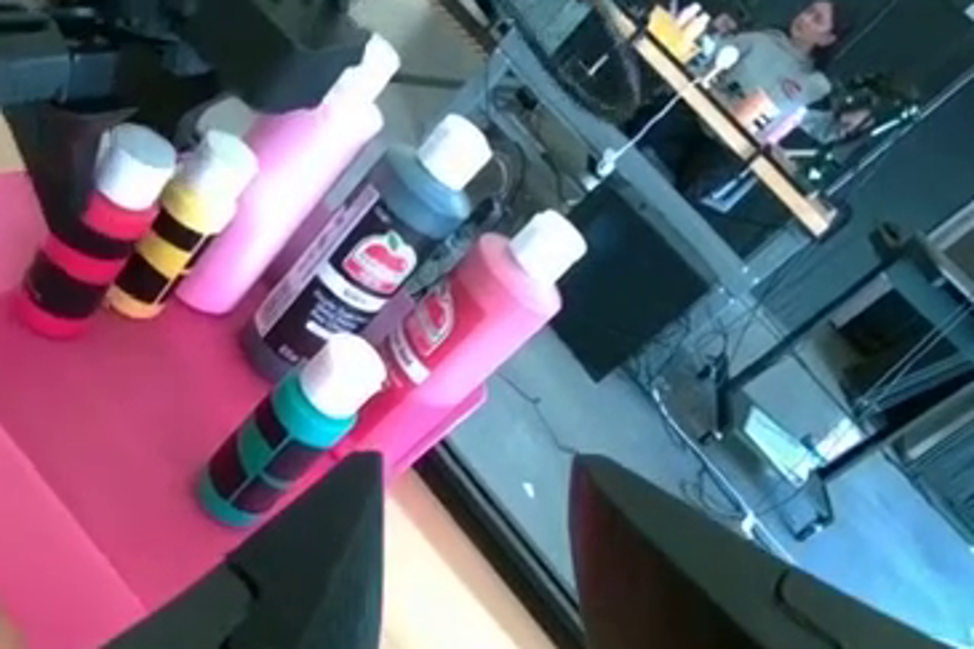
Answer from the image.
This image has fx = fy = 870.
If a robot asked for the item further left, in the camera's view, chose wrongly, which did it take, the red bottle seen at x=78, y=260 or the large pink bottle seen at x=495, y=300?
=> the large pink bottle
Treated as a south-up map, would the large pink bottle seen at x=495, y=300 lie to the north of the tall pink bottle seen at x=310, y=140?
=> yes
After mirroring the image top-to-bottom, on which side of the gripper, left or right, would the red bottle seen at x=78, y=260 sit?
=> left
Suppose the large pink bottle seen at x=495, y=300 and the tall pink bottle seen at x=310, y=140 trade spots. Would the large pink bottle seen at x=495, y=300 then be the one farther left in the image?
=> yes
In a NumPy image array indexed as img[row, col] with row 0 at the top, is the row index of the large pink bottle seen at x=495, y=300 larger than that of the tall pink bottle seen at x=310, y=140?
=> yes
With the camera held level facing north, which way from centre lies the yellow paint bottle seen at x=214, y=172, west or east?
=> west
